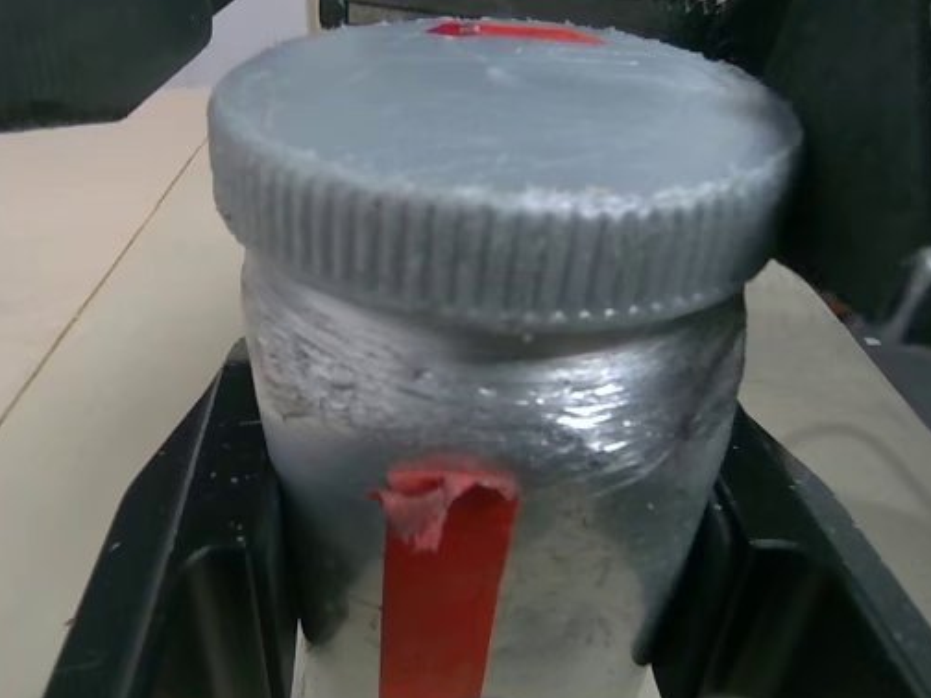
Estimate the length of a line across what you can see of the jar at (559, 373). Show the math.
Real size ≈ 4.0 cm
Endpoints: (253, 373), (739, 373)
Apparent size = 739 − 253 = 486 px
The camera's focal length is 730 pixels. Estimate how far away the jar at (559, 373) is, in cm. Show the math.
Distance = focal length × real size ÷ apparent size = 730 × 4.0 ÷ 486 = 6.0 cm
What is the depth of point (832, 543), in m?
0.059
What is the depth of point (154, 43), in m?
0.073
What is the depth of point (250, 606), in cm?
6.1
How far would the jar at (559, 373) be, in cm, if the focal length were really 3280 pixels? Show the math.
Distance = focal length × real size ÷ apparent size = 3280 × 4.0 ÷ 486 = 27.0 cm
